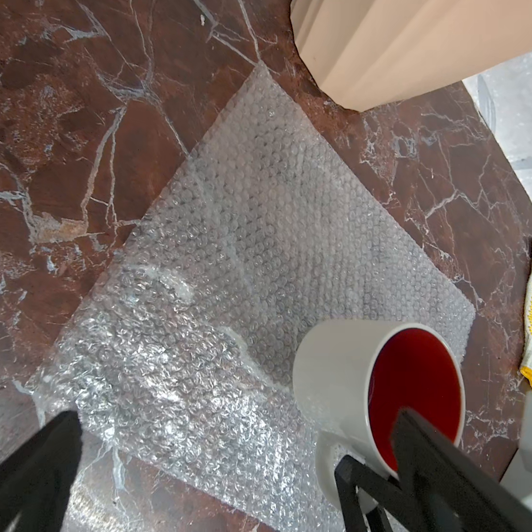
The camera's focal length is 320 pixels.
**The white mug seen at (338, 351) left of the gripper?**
no

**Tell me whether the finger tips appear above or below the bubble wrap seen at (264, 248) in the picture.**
below

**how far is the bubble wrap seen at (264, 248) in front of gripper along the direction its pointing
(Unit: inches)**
7.7in

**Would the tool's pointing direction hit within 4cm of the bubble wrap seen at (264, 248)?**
no

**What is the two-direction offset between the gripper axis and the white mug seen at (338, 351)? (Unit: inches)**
right: 2.7in, down: 2.6in

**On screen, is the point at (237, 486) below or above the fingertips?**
below

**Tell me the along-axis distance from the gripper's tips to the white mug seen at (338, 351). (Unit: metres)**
0.096m

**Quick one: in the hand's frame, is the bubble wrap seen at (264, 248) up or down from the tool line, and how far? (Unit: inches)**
down: 1.8in

